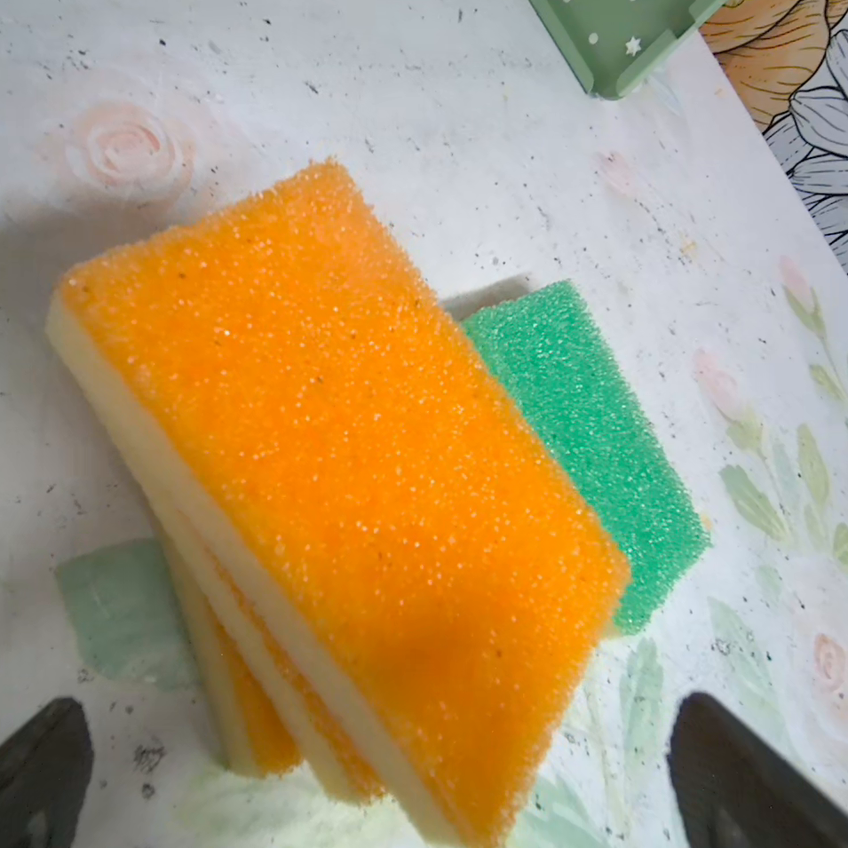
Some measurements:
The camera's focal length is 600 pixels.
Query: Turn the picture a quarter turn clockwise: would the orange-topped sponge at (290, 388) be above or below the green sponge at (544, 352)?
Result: above
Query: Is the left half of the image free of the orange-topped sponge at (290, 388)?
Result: no
